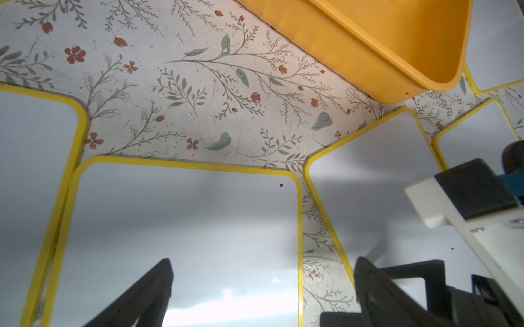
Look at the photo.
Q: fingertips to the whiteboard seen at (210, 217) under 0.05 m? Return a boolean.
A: false
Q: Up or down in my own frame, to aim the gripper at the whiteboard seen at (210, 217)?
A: down
